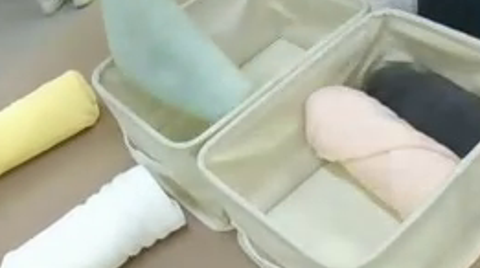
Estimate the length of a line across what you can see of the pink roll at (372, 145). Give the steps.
Actual size ≈ 7.3 cm
Edges: (351, 173), (395, 116)
Size in the image = √((395 - 351)² + (173 - 116)²) = 72 px
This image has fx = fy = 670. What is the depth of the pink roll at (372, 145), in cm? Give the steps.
Depth = focal length · actual size / size in the image = 670 · 7.3 / 72 = 67.9 cm
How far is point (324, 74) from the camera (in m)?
0.69
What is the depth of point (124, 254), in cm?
71.9
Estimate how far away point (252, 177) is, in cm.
69.5
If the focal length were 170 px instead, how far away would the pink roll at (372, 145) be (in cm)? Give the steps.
Depth = focal length · actual size / size in the image = 170 · 7.3 / 72 = 17.2 cm
